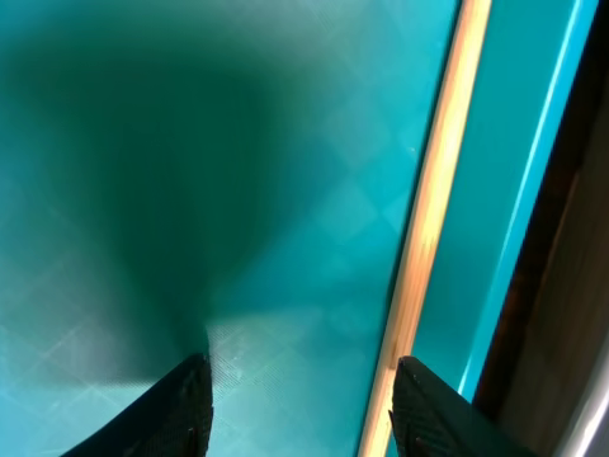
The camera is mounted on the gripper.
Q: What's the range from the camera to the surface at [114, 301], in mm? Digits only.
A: 88
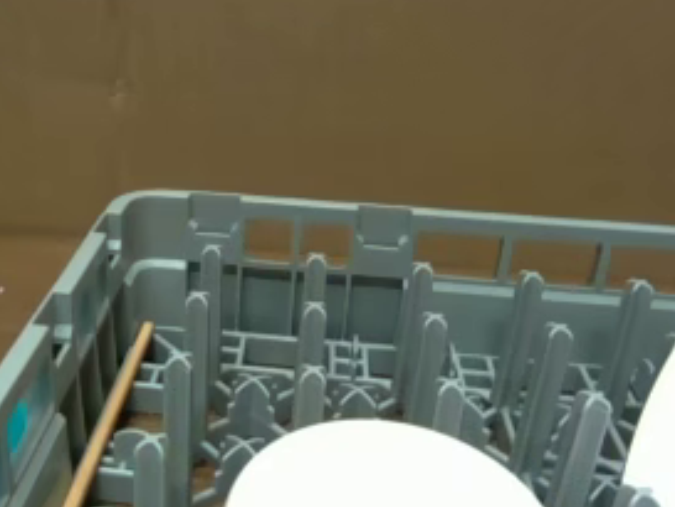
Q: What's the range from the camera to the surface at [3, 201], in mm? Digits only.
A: 615
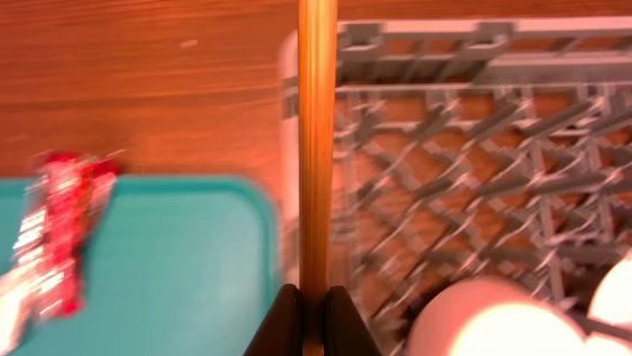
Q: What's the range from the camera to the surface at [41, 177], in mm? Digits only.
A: 281
